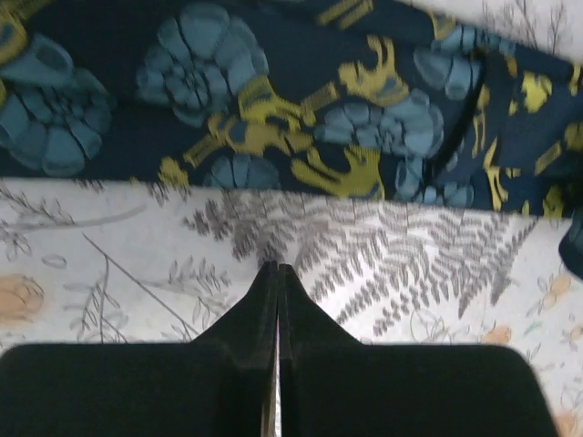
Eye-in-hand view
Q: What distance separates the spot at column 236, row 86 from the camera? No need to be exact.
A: Roughly 11 centimeters
